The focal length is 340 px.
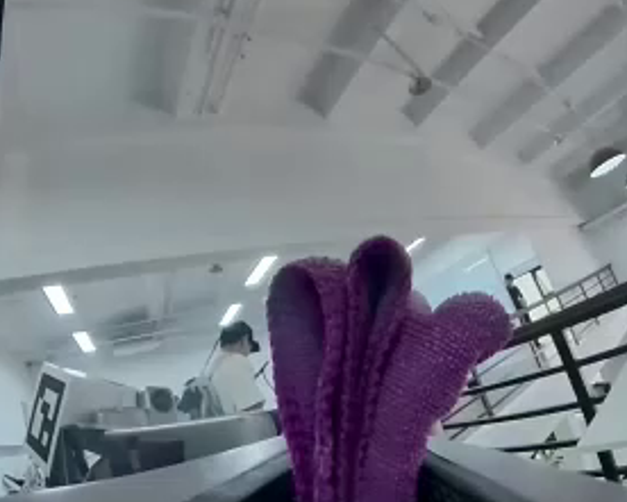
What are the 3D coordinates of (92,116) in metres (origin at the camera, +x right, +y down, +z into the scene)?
(-1.798, -1.082, 2.489)

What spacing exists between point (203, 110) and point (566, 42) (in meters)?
4.612

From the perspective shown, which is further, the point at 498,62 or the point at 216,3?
the point at 498,62

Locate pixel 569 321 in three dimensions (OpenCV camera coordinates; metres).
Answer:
(1.068, 0.290, 1.186)

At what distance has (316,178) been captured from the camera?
3397 millimetres

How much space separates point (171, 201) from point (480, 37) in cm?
367.7

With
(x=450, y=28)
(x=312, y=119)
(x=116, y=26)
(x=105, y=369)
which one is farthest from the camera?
(x=105, y=369)

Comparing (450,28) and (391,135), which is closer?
(450,28)

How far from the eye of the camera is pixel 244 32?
7.363 ft

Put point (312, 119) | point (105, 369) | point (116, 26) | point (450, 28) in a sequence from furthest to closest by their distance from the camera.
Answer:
point (105, 369)
point (312, 119)
point (450, 28)
point (116, 26)

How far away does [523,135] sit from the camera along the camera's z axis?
16.934 feet

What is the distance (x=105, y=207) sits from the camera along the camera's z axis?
2.373 m

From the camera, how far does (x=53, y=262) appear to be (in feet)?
6.836

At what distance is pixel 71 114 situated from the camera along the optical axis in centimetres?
237.5

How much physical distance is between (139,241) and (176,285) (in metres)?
3.829

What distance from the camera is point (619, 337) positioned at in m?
4.661

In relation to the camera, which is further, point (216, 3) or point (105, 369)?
point (105, 369)

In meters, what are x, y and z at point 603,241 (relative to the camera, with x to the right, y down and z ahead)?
(6.669, -0.295, 6.315)

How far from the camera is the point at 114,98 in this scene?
2.452 metres

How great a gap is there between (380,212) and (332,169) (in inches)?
27.63

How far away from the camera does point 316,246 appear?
3207 mm

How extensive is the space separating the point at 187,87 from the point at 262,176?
98.4cm

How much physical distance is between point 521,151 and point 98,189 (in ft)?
21.429
